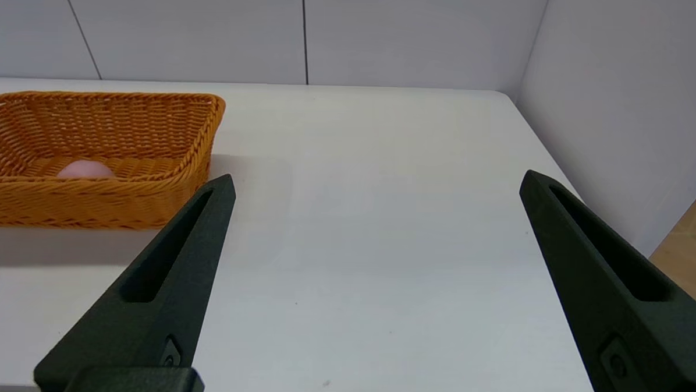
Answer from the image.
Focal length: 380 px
- Kindly provide the distance between the spot at (137, 339) and the spot at (632, 55). I need it in inches. No need to be exact. Spell it out.
- Twenty-one inches.
- I'd like the distance from the camera to the spot at (0, 288). I need it in inches. No need to be exact. Spell it out.
- Thirteen inches.
- How far is the spot at (0, 288) from the spot at (251, 226)? I need it in inches. No need to be exact. Spell it out.
- Nine inches.
- camera to the spot at (49, 212) distance pls
I need it in inches. No need to be exact. Spell it out.
- Fifteen inches.
